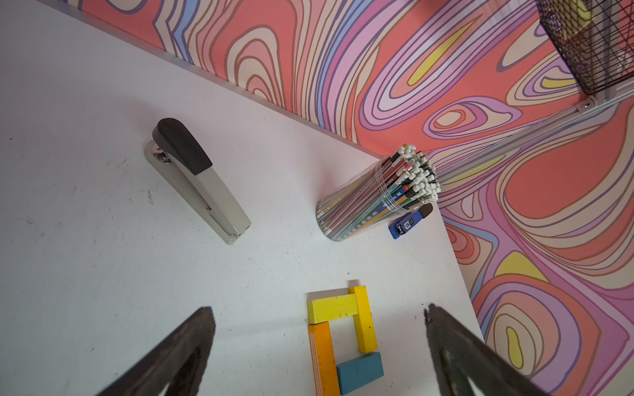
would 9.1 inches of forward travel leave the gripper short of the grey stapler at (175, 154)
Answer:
No
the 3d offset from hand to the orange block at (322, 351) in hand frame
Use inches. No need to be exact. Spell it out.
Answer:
Right zero inches; down nine inches; forward four inches
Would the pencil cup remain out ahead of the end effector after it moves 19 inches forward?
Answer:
No
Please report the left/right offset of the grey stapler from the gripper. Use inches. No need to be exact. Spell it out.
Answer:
Left six inches
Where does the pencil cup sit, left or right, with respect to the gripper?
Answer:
Right
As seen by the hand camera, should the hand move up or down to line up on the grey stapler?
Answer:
Up
